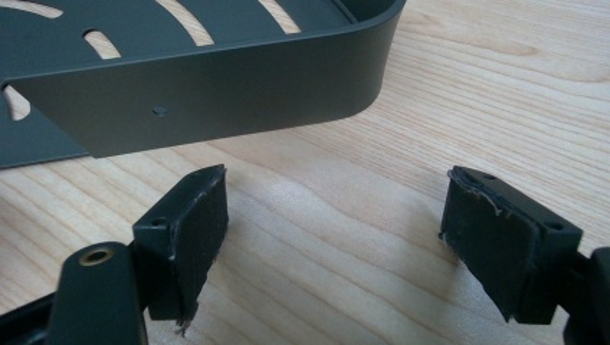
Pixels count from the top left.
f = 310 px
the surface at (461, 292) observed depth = 4 in
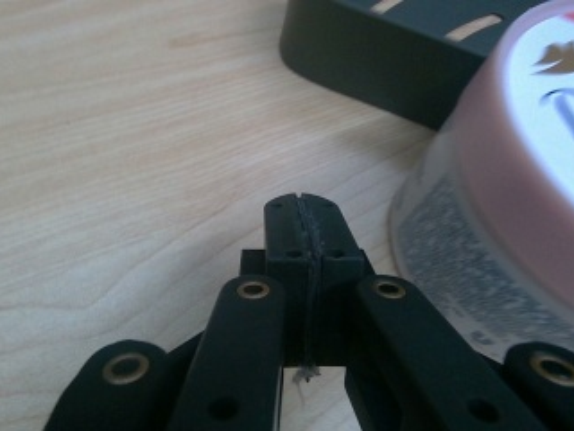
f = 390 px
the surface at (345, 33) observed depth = 6 in
